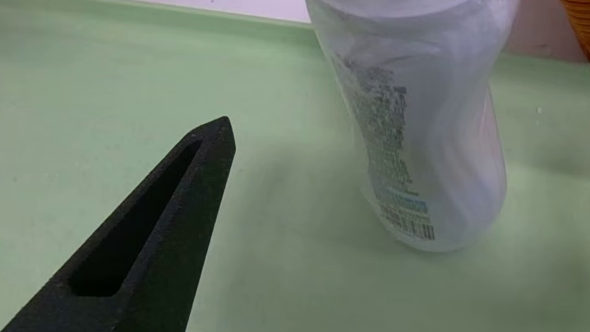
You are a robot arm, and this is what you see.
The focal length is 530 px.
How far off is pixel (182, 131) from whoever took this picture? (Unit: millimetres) 236
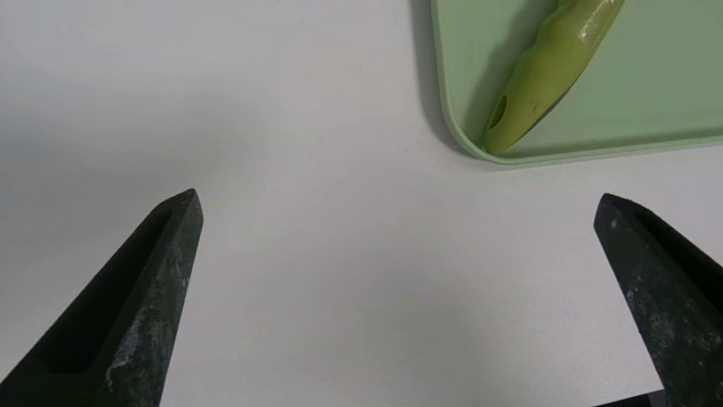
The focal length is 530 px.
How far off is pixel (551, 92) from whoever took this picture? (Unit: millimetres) 252
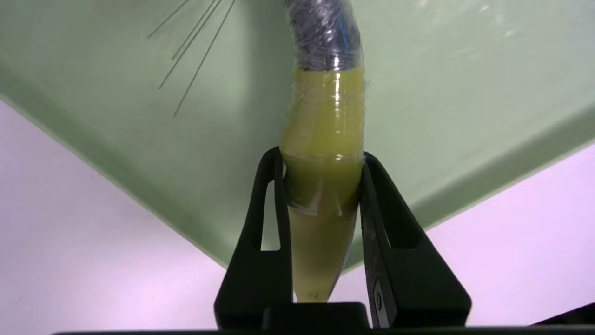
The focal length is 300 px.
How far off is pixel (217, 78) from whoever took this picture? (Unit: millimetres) 118
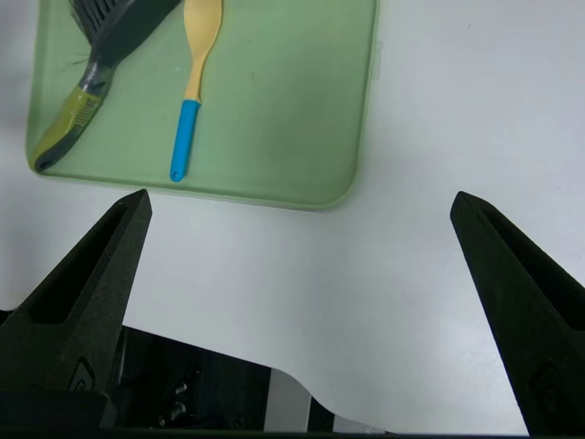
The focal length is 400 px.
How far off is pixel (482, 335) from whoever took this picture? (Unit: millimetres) 298
